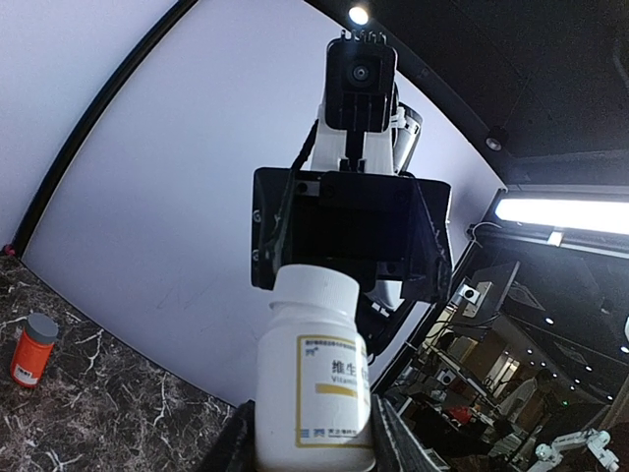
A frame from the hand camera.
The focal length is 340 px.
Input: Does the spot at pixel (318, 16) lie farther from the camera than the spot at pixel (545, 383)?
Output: Nope.
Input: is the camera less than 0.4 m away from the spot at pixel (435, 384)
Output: Nope.
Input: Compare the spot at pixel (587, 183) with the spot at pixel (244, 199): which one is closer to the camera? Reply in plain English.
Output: The spot at pixel (244, 199) sits closer.
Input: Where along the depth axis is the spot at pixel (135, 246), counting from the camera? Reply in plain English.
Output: That's 0.722 m.
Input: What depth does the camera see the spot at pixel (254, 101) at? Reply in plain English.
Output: Somewhere near 0.744 m.
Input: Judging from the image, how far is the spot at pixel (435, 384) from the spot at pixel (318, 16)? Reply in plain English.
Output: The distance is about 1.107 m.
